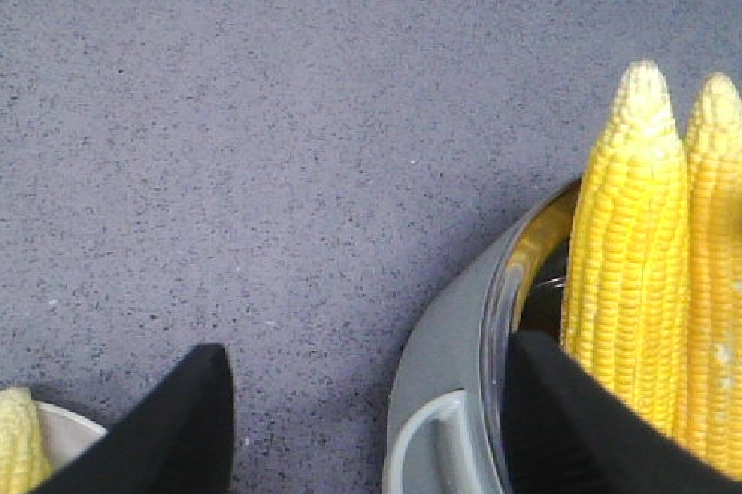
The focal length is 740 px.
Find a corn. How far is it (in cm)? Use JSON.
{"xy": [627, 273], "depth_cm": 29.5}
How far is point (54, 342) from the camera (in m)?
0.36
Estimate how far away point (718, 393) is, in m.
0.33
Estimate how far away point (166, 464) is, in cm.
8.3
